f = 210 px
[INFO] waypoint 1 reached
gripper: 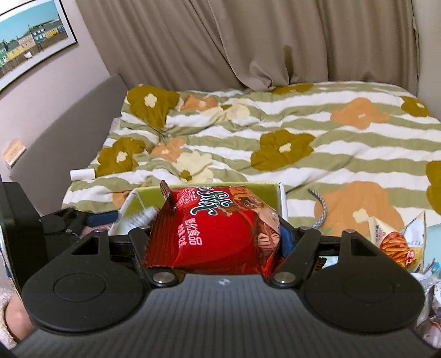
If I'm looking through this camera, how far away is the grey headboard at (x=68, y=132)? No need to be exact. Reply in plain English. Looks like 92 centimeters.
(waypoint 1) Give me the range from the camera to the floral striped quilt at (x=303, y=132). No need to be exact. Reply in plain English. I'd say 77 centimeters.
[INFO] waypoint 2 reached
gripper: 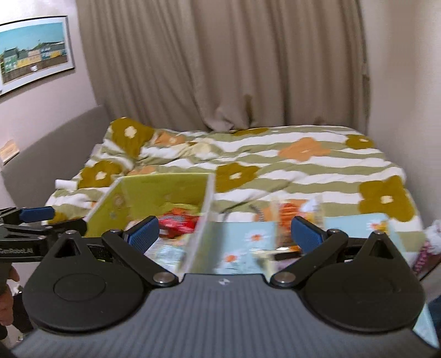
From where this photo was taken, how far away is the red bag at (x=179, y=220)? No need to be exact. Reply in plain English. About 37 centimeters.
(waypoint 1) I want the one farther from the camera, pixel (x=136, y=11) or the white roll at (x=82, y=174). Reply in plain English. The more distant is pixel (x=136, y=11).
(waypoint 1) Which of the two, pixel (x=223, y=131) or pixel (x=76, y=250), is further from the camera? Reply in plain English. Pixel (x=223, y=131) is further.
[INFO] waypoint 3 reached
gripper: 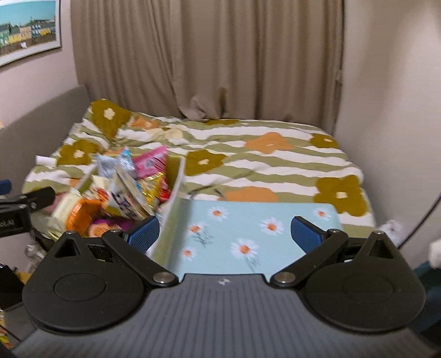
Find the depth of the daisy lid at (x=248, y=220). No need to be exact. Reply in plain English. Around 50 centimeters.
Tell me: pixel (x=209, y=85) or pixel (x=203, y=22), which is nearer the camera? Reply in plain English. Pixel (x=203, y=22) is closer to the camera.
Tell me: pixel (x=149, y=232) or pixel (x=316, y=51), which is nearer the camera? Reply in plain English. Pixel (x=149, y=232), I think.
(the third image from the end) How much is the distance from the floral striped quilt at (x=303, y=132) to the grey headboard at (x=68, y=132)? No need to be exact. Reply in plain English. My estimate is 122 centimeters.
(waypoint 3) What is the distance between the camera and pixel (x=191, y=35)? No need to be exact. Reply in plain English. Depth: 117 centimeters.
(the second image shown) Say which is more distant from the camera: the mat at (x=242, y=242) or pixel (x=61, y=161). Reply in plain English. My answer is pixel (x=61, y=161).
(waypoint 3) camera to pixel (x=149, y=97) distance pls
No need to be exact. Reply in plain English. Estimated at 152 centimeters.
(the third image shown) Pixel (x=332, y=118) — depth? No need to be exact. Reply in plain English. The camera is 141 centimeters from pixel (x=332, y=118).
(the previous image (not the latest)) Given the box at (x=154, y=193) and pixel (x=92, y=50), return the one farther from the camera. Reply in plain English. Probably pixel (x=92, y=50).
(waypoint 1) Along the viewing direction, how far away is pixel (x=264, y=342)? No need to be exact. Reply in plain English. It's roughly 3 centimeters from the lens.
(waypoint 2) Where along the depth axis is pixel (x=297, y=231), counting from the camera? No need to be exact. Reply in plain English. 12 centimeters from the camera.
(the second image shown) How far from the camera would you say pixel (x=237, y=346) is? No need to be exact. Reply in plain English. Looks like 3 centimeters.
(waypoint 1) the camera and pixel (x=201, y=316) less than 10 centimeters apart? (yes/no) yes
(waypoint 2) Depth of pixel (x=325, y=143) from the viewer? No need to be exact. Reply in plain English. Maybe 103 centimeters.
